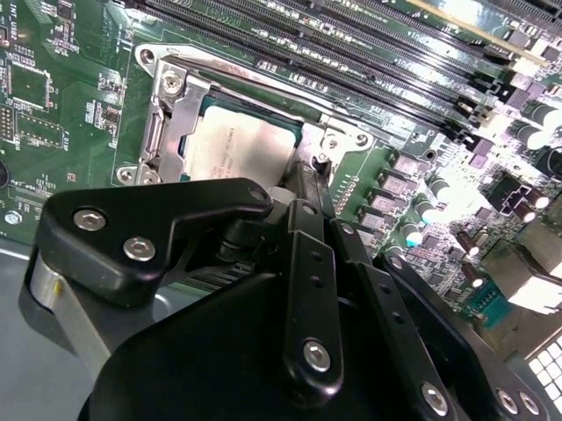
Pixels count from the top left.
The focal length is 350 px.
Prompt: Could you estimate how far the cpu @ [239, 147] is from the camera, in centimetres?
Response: approximately 14.8 cm

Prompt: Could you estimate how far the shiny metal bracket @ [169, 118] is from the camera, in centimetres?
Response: approximately 14.4 cm

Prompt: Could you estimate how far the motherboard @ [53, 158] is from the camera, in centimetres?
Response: approximately 16.2 cm

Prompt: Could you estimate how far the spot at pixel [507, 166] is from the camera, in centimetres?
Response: approximately 15.7 cm

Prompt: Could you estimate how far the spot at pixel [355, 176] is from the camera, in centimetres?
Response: approximately 16.2 cm

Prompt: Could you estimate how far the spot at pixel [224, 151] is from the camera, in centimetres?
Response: approximately 14.9 cm

